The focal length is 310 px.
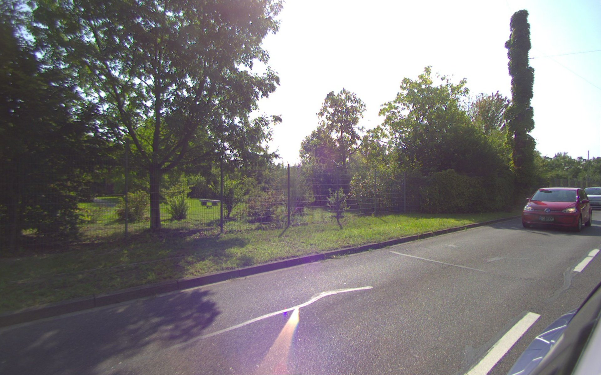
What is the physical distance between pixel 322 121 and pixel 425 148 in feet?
38.5

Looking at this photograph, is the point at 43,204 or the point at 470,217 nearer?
the point at 43,204

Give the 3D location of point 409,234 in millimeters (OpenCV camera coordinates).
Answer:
(3207, 1378, 8794)

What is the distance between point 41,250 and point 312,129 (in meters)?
30.7

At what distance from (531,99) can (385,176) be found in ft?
31.2

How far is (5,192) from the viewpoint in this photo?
6.33 m

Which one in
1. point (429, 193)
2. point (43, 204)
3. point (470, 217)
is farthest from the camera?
point (429, 193)

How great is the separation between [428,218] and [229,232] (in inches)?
321

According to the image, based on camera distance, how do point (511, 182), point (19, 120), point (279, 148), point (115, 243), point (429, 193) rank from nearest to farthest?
point (19, 120)
point (115, 243)
point (429, 193)
point (511, 182)
point (279, 148)

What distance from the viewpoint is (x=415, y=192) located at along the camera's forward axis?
16.0 m

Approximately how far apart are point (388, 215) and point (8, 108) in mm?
13053

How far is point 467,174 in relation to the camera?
53.2 feet

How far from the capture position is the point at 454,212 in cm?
1558

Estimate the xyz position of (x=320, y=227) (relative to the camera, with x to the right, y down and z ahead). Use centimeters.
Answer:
(77, 136, 1016)

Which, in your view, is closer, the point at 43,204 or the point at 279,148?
the point at 43,204

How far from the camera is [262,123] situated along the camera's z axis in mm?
9948

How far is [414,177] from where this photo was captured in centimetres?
1605

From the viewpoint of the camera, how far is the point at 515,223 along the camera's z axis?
12.0 m

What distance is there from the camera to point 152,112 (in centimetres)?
852

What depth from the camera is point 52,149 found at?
693 cm

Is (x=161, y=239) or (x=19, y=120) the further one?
(x=161, y=239)

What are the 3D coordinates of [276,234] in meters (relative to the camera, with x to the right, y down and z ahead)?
(-0.54, 1.35, 8.65)

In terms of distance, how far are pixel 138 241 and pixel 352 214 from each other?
9.33m
